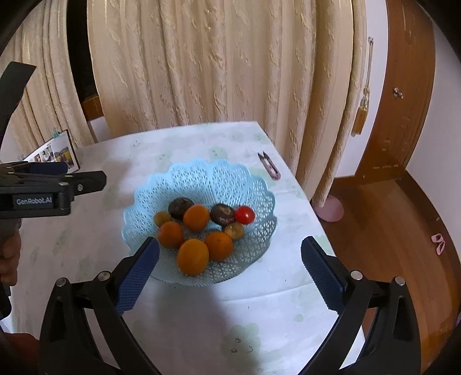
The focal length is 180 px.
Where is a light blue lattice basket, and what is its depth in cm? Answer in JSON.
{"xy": [209, 184], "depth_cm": 30.8}
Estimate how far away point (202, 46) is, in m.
0.515
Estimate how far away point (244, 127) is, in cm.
51.5
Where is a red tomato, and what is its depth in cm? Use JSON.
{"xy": [244, 215], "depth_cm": 24.4}
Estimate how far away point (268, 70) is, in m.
0.586
